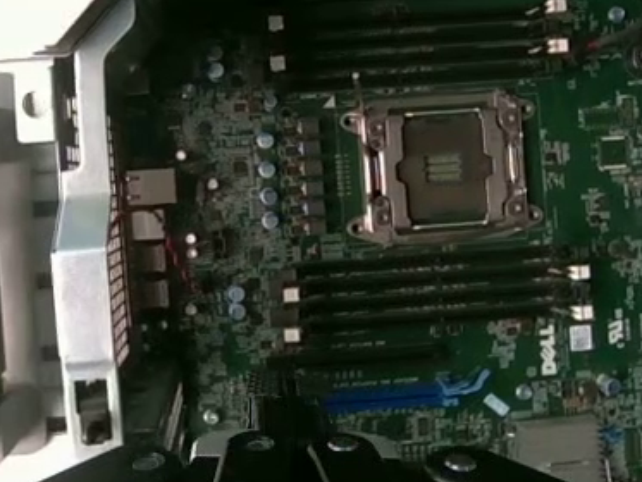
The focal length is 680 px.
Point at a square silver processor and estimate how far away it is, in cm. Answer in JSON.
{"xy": [444, 179], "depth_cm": 35.2}
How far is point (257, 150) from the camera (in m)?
0.353
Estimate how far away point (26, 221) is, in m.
0.368
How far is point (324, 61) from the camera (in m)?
0.352
